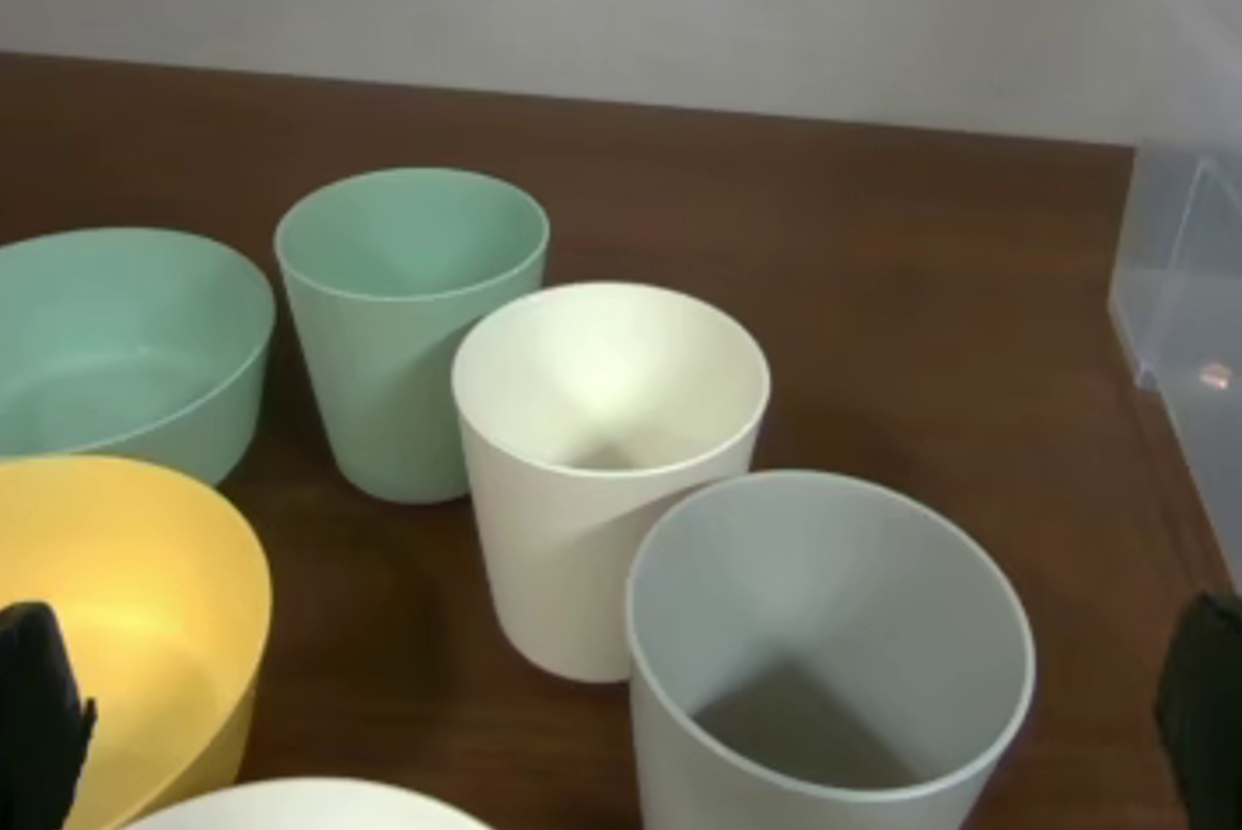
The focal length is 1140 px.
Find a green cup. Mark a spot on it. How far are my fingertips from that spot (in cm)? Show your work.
Where the fingertips would meet: pixel (623, 661), depth ≈ 9.5 cm
Green cup: pixel (407, 250), depth ≈ 37.2 cm
Ahead = object depth - fingertip depth = 37.2 - 9.5 = 27.7 cm
Right of the fingertips ≈ -7.3 cm
Down from the fingertips ≈ -3.6 cm
Straight-line distance = √(ahead² + right² + down²) = √(27.7² + (-7.3)² + (-3.6)²) = 28.9 cm
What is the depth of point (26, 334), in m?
0.385
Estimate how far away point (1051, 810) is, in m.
0.272
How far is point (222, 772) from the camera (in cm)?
25.3
